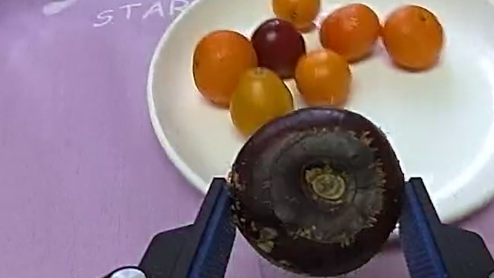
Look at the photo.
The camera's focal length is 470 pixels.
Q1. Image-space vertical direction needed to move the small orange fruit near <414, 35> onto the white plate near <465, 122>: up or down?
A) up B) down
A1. B

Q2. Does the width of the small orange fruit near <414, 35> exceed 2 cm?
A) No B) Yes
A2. B

